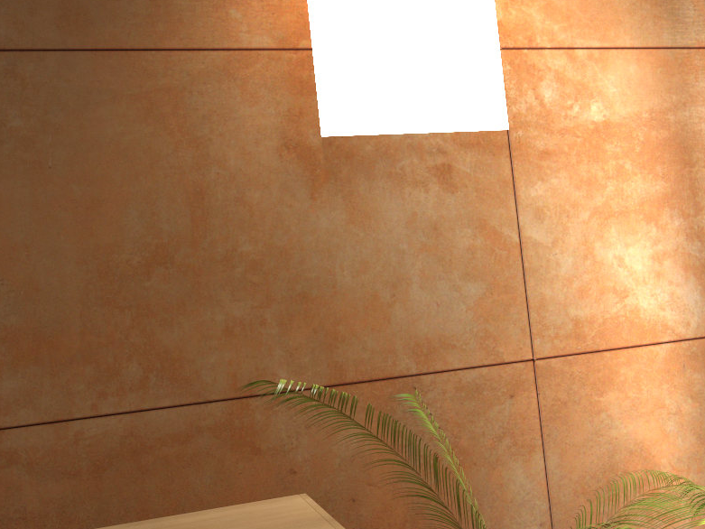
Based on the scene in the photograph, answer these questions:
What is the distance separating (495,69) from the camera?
100 inches

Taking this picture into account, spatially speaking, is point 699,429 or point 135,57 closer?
point 135,57

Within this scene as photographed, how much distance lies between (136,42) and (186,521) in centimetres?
128

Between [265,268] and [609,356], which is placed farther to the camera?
[609,356]

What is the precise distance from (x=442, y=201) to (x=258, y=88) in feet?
2.07

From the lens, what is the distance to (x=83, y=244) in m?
2.12

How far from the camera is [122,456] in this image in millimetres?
2100

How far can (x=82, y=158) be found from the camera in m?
2.14

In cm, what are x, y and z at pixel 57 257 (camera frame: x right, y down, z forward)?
(-77, -2, 210)

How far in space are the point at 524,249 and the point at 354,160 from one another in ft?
1.96

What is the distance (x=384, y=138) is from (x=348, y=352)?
638 mm

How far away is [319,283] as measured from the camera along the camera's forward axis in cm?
228

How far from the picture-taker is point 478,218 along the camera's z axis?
2431 mm

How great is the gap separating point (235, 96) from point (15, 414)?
1.03m

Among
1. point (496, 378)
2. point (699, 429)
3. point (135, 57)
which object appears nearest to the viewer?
point (135, 57)

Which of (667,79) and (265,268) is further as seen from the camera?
(667,79)

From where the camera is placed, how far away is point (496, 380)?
2.40m

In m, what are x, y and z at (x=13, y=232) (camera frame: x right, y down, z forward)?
(-0.87, -0.08, 2.08)

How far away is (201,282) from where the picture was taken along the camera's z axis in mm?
2195

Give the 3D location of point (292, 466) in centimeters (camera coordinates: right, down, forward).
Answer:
(-17, 56, 222)

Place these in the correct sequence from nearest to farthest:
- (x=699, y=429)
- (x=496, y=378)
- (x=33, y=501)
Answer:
(x=33, y=501) < (x=496, y=378) < (x=699, y=429)

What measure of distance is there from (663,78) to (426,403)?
135 centimetres

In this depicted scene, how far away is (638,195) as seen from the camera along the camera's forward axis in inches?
102
